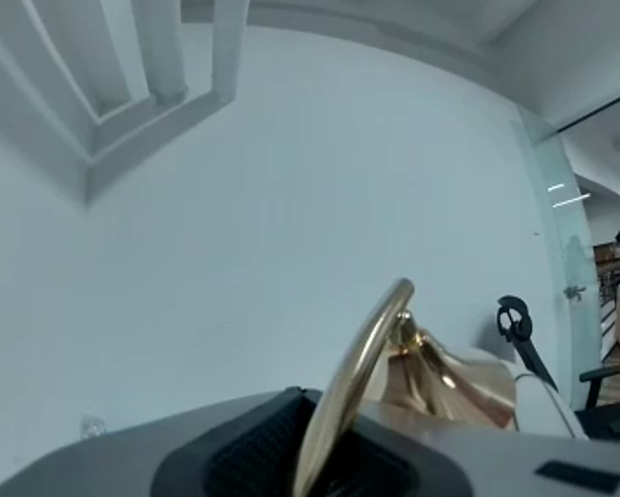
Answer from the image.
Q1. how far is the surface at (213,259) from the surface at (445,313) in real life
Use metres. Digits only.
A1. 0.943

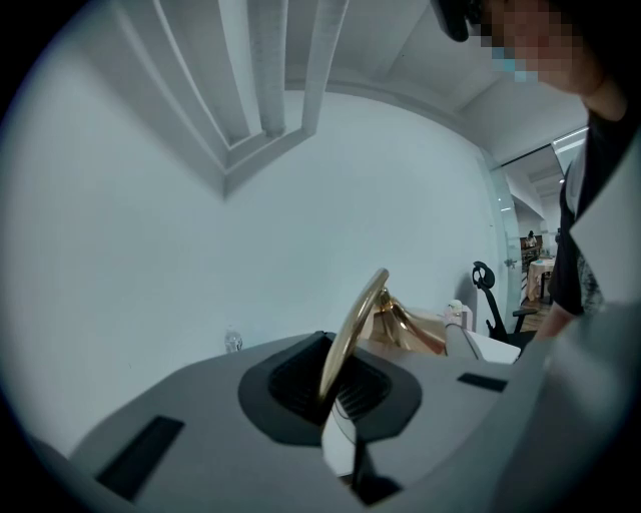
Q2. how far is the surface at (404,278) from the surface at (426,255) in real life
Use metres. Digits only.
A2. 0.227

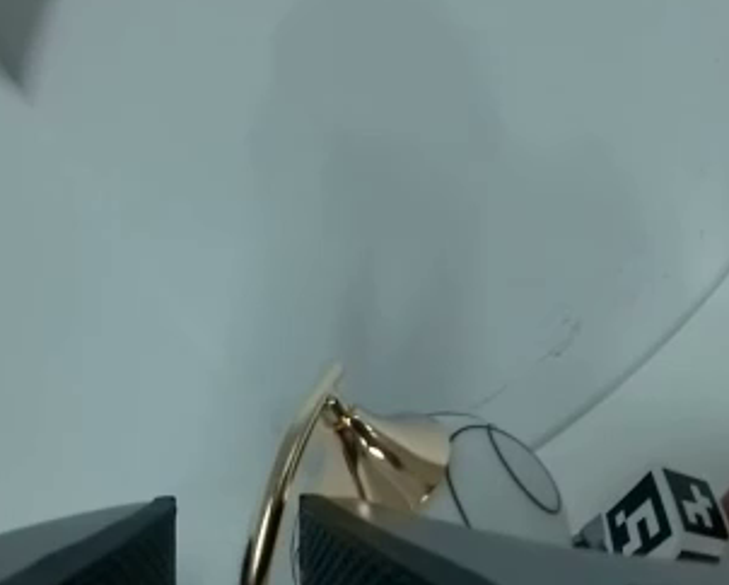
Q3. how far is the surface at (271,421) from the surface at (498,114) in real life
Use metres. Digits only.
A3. 0.452

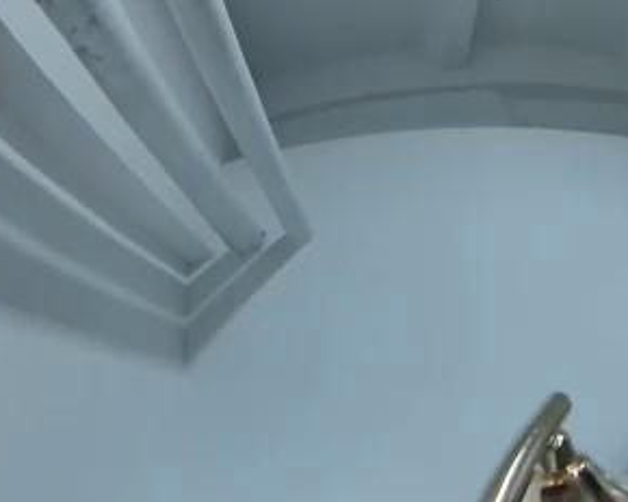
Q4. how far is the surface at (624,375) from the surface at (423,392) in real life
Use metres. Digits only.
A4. 0.764

